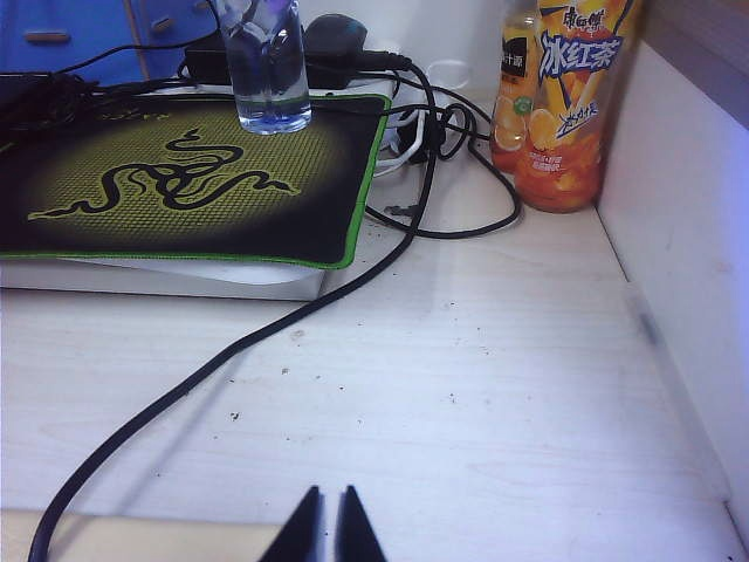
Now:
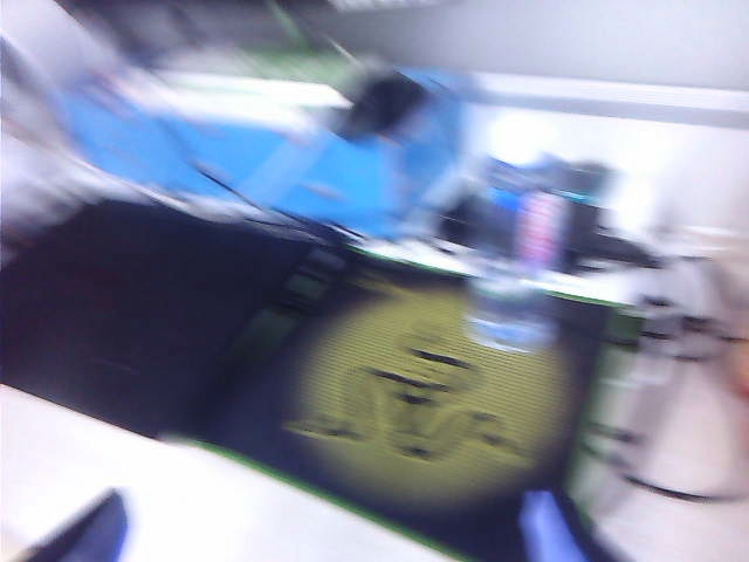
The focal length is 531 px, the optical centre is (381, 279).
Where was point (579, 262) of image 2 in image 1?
[345, 83]
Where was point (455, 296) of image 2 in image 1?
[215, 111]
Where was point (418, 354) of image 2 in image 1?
[175, 149]
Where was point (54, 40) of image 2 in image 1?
out of view
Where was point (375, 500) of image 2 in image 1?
[120, 245]
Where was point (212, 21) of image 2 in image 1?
out of view
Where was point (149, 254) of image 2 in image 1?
out of view
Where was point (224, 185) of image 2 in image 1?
out of view
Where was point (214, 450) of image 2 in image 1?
out of view
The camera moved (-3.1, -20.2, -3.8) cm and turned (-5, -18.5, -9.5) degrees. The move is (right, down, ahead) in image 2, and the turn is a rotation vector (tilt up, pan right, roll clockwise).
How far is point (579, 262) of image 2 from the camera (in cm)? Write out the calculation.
In image 1: (345, 83)
Lens distortion: small
Corrected for the turn = (345, 83) rotated by (5, 18.5, 9.5) degrees = (561, 30)
Parallax in y = 30 - 262 = -232 px
Pixels from centre = 30 - 279 = -249 px
Depth = (focal length × move down - pixels from centre × move ahead) / parallax = (531 × (-20.2) - (-249) × (-3.8)) / (-232) = (-10726.2 - 946.2) / (-232) = -11672.4 / (-232) = 50.3 cm
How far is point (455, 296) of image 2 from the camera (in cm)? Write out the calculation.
In image 1: (215, 111)
Lens distortion: small
Corrected for the turn = (215, 111) rotated by (5, 18.5, 9.5) degrees = (422, 55)
Parallax in y = 55 - 296 = -241 px
Pixels from centre = 55 - 279 = -224 px
Depth = (focal length × move down - pixels from centre × move ahead) / parallax = (531 × (-20.2) - (-224) × (-3.8)) / (-241) = (-10726.2 - 851.2) / (-241) = -11577.4 / (-241) = 48.0 cm
